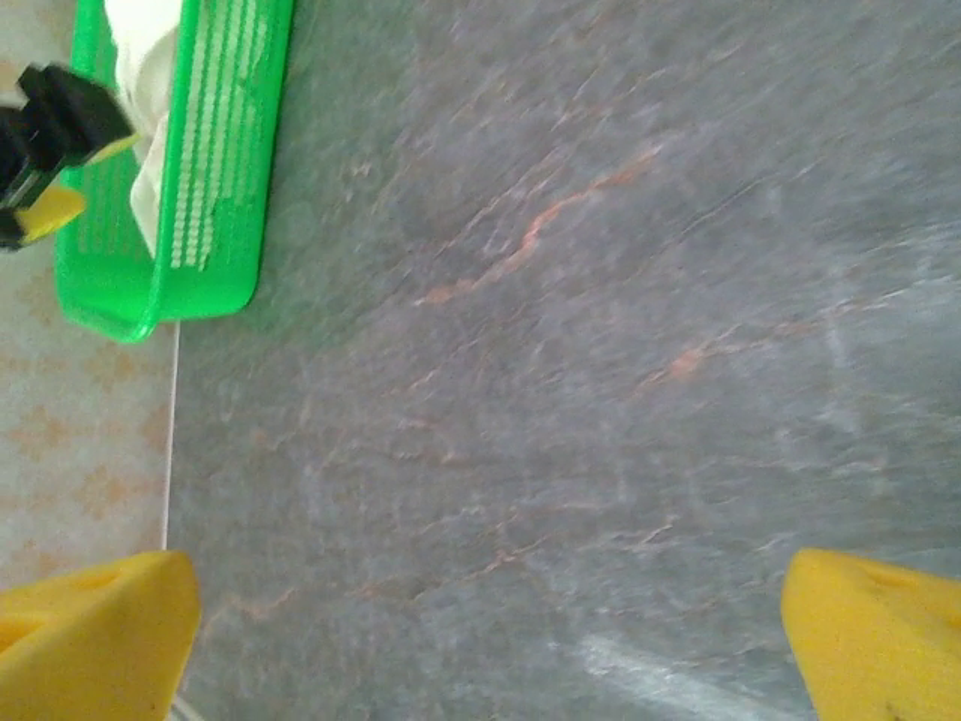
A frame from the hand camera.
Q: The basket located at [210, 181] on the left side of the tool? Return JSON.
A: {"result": true}
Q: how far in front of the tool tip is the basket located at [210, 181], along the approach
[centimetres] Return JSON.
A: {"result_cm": 39.3}
